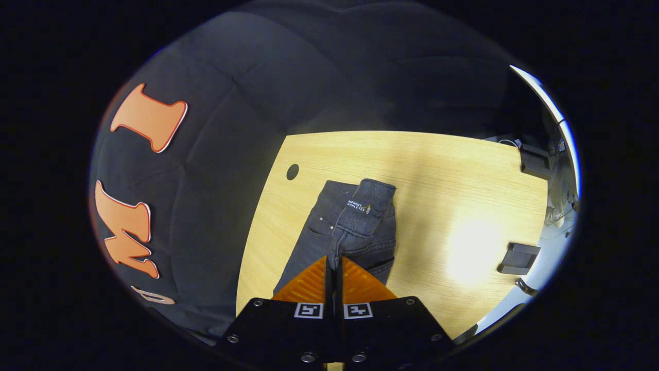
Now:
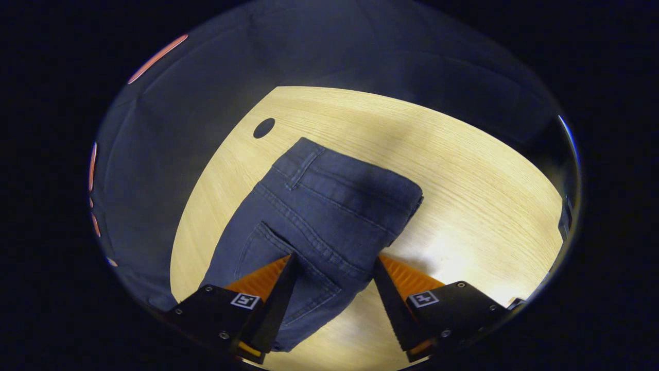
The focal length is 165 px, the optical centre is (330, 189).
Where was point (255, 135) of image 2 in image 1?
[288, 178]
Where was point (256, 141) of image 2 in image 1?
[290, 182]
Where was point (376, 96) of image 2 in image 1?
[354, 134]
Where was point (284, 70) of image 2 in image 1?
[285, 123]
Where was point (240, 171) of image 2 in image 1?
[289, 203]
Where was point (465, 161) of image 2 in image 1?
[411, 160]
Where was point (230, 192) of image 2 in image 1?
[286, 218]
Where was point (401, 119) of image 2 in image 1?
[371, 147]
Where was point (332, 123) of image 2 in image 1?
[335, 160]
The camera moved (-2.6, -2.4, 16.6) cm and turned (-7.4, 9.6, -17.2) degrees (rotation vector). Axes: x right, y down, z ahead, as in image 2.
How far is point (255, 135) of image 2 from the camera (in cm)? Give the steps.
Same point in image 1: (288, 178)
Lens distortion: too large to triangulate
Depth: about 30.4 cm
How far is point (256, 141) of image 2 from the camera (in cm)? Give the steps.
Same point in image 1: (290, 182)
Lens distortion: too large to triangulate
Depth: about 29.2 cm
